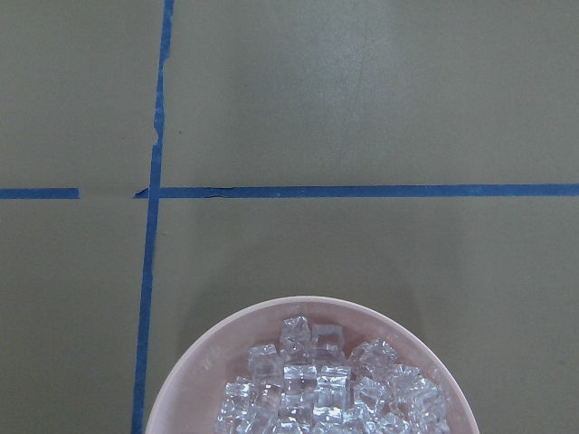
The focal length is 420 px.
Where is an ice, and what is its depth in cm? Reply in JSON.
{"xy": [300, 377], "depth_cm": 30.6}
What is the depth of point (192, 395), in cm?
28.7
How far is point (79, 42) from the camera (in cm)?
41.6
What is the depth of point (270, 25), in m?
0.401
